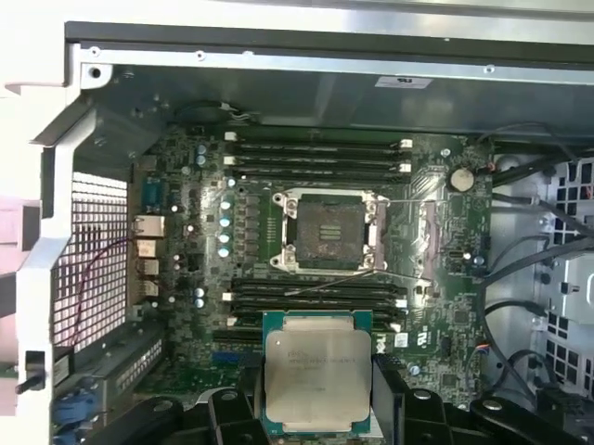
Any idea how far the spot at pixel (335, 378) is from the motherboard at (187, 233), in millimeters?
About 219 mm apart.
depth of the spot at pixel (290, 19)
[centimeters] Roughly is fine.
Close to 17 cm.
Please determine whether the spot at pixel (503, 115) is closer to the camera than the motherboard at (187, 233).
yes
